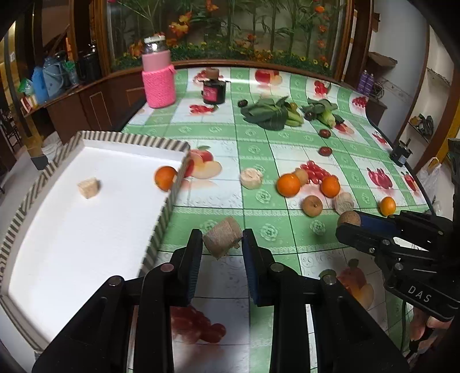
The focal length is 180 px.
Adding atmospheric haze in post, where far objects fade toward gray, which of the dark jar located at (214, 90) or the tan cylindrical chunk would keep more of its original color?
=> the tan cylindrical chunk
A graduated filter darkens the photo progressively toward its top edge. Which of the tan cylindrical chunk or the dark jar located at (214, 90) gets darkened more?
=> the dark jar
Would the dark jar located at (214, 90) lead if the dark jar located at (214, 90) and the tan cylindrical chunk got reeled in toward the camera together?
=> no
One statement says the striped white tray located at (86, 229) is right of the image centre; another says it is left. Which should be rejected, the second or the first?
=> the first
The pink knitted jar located at (159, 80) would end up on which side, right or left, if the picture were turned through 180°?
=> right
